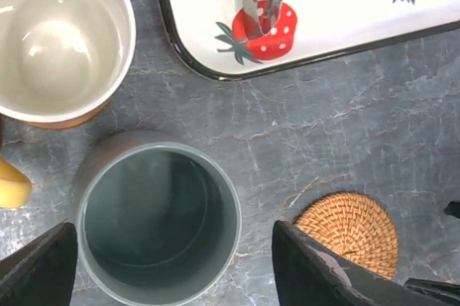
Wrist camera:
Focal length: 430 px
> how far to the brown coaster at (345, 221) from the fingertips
23.5 cm.
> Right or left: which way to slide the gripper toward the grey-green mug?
Left.
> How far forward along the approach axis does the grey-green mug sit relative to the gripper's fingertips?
10.7 cm.
